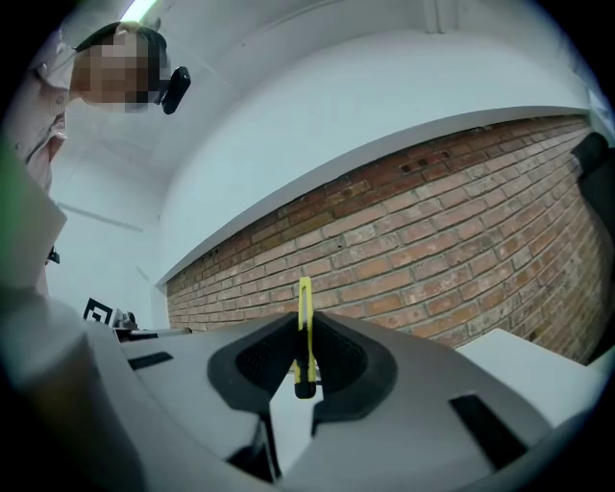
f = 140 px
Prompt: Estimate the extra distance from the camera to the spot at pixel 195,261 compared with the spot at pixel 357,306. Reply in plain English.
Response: Subtracting the depth of the spot at pixel 357,306 from that of the spot at pixel 195,261 gives 527 millimetres.

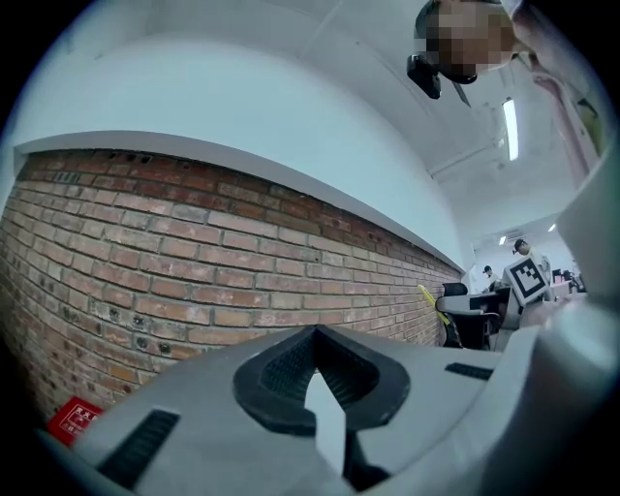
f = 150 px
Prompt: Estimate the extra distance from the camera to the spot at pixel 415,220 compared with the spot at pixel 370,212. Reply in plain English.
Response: Subtracting the depth of the spot at pixel 370,212 from that of the spot at pixel 415,220 gives 213 millimetres.

